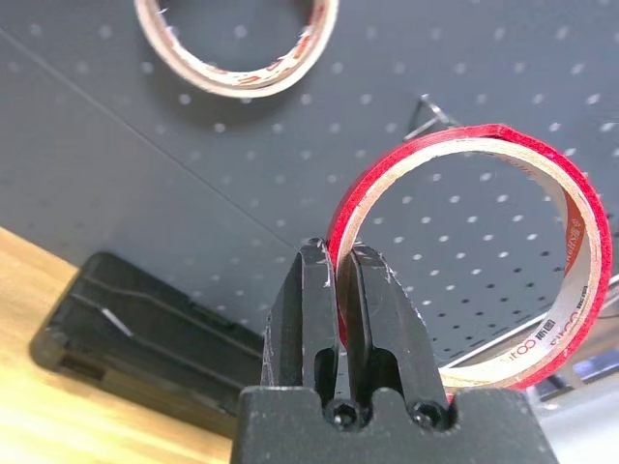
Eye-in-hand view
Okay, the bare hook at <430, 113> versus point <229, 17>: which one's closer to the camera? Point <229, 17>.
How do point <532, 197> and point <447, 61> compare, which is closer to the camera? Point <447, 61>.
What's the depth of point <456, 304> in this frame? 33.0 centimeters.
